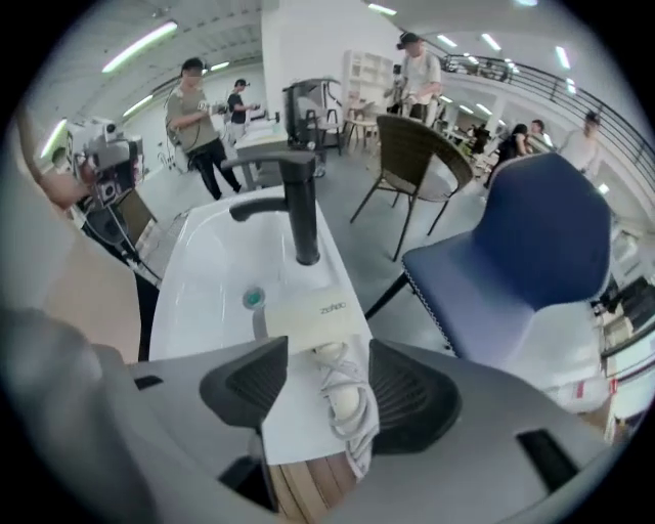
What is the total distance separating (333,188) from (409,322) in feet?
4.240

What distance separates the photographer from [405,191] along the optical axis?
2.357 ft

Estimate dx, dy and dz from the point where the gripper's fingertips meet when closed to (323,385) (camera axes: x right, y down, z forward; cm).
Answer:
(-0.1, 12.6, 8.5)

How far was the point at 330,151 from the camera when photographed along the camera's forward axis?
6.586ft

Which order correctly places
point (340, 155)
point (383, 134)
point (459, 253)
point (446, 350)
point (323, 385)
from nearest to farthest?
point (323, 385)
point (459, 253)
point (383, 134)
point (446, 350)
point (340, 155)

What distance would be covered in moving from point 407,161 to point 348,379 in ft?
2.586

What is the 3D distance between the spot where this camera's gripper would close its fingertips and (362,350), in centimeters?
15.1

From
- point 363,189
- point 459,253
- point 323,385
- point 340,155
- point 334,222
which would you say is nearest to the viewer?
point 323,385

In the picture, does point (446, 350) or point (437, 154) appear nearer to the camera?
point (437, 154)

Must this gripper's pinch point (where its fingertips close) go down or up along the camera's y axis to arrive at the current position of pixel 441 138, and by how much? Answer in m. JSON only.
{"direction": "up", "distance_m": 0.489}

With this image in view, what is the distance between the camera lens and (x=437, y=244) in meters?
0.411

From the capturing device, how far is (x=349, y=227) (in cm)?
111.6

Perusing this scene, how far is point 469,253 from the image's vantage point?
390mm

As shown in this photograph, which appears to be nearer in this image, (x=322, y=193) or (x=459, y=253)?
(x=459, y=253)

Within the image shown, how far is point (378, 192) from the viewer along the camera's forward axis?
140.1 cm

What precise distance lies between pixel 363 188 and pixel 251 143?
3.495 feet

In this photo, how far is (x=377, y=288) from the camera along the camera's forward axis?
86.3 centimetres

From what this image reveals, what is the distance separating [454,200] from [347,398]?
7.120ft

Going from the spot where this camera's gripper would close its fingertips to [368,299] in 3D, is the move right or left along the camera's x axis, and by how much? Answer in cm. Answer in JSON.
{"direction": "right", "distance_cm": 22.3}

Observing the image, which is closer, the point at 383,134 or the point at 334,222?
the point at 383,134

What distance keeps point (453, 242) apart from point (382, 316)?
52.9 centimetres

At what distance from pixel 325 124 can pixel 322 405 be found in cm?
237.3

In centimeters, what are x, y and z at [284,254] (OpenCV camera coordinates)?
(-10.2, -2.0, 33.7)

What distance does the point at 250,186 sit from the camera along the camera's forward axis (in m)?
1.161

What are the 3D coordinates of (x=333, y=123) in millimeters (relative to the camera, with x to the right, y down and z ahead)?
(44, -1795, 1585)

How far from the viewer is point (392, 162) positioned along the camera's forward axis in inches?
25.14

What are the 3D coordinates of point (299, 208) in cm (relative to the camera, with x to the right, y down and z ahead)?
(-4.4, -7.9, 21.3)
